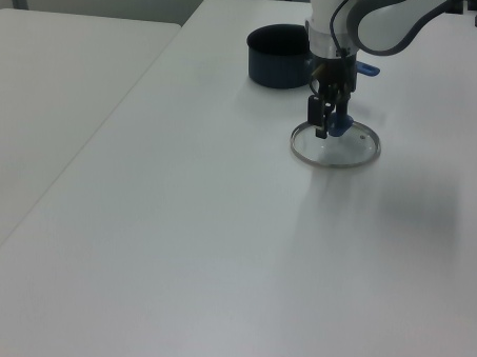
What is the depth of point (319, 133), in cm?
119.9
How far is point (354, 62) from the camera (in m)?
1.127
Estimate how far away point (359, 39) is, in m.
0.967
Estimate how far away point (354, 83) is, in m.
1.227
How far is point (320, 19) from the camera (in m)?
1.068
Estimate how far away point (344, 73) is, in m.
1.122
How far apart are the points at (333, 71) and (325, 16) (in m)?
0.106
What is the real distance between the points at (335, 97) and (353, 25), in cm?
21.5
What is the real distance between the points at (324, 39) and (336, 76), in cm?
7.8
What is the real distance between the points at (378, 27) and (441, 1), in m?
0.090
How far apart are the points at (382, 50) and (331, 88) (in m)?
0.193
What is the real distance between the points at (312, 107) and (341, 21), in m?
0.166
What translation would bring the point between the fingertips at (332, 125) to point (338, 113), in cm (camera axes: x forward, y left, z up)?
2.2, -1.8, 2.6
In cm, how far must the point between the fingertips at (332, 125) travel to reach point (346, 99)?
5.8
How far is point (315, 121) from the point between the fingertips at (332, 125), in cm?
8.6
